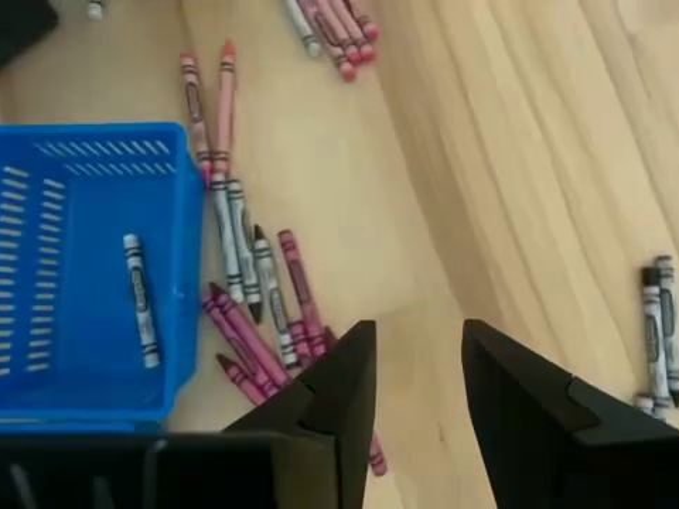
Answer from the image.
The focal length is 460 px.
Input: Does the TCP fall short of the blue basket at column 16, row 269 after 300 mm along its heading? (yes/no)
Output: No.
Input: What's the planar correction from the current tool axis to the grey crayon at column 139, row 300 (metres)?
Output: 0.157 m left; 0.066 m down.
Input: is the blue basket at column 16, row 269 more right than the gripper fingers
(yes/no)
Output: No.
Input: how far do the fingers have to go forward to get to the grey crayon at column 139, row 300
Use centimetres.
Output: 15.5 cm.
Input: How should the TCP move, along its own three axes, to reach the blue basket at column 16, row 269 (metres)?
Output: 0.218 m left; 0.042 m down; 0.145 m forward.
